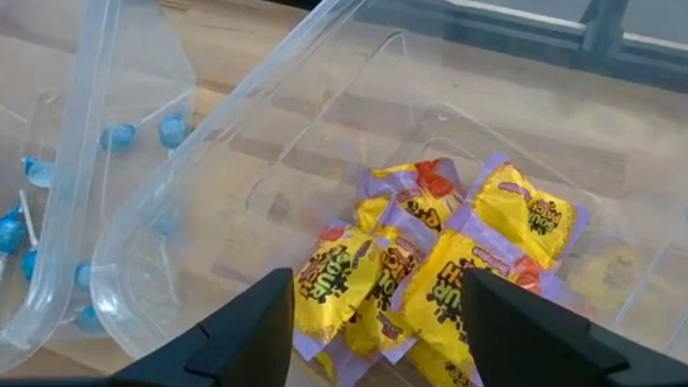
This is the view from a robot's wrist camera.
- In this picture, how far from the camera is pixel (x=374, y=149) in inches? Just the number.
= 13
- What is the depth value of pixel (x=554, y=164) in inches? Just the number.
= 13
- Compute the norm of the vector from pixel (x=278, y=56) to pixel (x=483, y=69). (in inches) Just the number.
= 9
- Tell me the distance from the camera to pixel (x=483, y=69). (in inches) Just the number.
= 14
- How far does pixel (x=278, y=56) lie from the point of view of this shot in inches? Just the number.
= 7
- How much distance separates the camera from pixel (x=311, y=129) in inches? Just the number.
= 14
